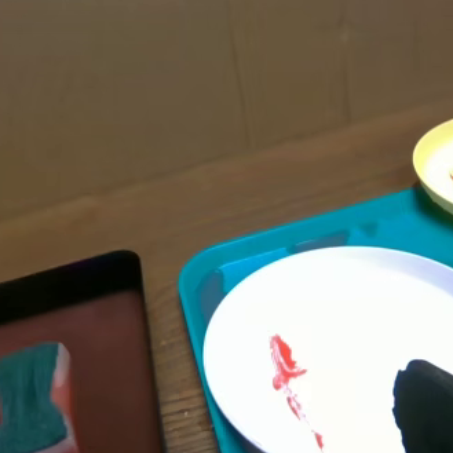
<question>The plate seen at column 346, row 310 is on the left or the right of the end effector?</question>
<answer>right</answer>
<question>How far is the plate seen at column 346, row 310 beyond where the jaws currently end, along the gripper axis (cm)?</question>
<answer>19.2 centimetres</answer>
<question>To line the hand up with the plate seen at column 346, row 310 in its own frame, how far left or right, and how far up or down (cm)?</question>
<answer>right 12.0 centimetres; down 12.8 centimetres</answer>
